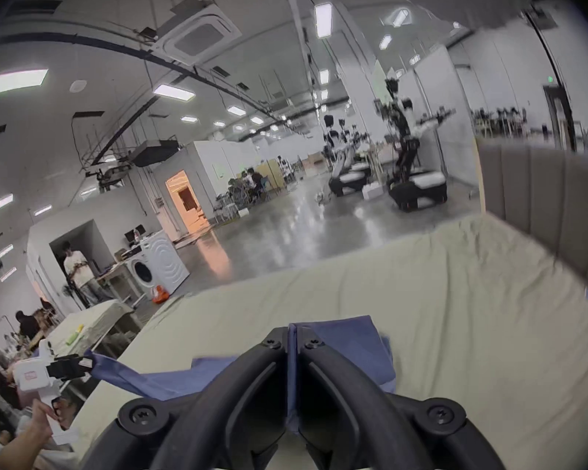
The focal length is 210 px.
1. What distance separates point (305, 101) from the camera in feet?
23.0 feet
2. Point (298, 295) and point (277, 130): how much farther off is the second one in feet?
21.4 feet
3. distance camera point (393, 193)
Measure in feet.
7.3 feet
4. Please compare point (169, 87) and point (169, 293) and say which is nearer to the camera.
point (169, 293)
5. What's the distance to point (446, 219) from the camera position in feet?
5.5 feet
